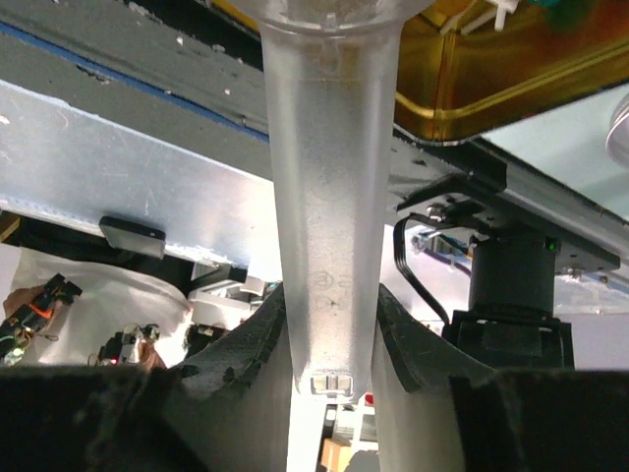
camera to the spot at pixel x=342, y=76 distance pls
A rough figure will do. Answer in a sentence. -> The depth of the spot at pixel x=342, y=76 is 8 cm.
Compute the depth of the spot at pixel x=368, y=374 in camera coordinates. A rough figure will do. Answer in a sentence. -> From the lens, the spot at pixel x=368, y=374 is about 12 cm away.
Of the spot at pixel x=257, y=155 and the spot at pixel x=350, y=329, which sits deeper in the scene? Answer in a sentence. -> Checking the spot at pixel x=257, y=155 against the spot at pixel x=350, y=329, the farther from the camera turns out to be the spot at pixel x=257, y=155.
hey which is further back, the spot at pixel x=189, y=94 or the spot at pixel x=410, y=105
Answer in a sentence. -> In this photo, of the spot at pixel x=189, y=94 and the spot at pixel x=410, y=105, the more distant one is the spot at pixel x=189, y=94.
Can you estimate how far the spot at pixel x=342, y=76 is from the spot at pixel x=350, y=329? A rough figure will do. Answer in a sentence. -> The vector from the spot at pixel x=350, y=329 to the spot at pixel x=342, y=76 has a length of 7 cm.
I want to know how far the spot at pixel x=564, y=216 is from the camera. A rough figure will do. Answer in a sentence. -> The spot at pixel x=564, y=216 has a depth from the camera of 31 cm.
